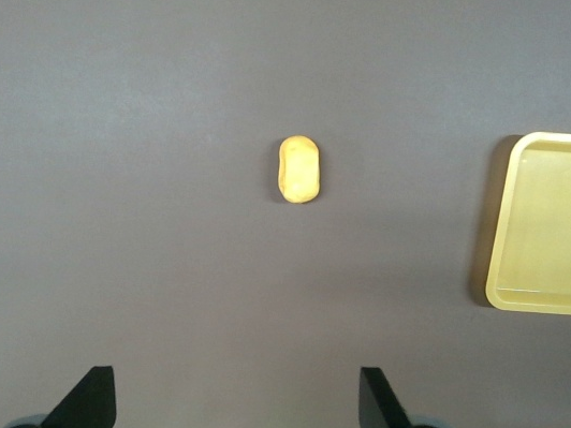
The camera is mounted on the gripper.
> The potato at (x=299, y=170), relative to the gripper: left side or right side?
Right.
> Along the gripper's pointing direction, would the potato at (x=299, y=170) lie beyond a 1000 millimeters advance?
No.
> Up or down, in the image from the gripper's camera, to point the fingers at the potato at (x=299, y=170)?
Up.
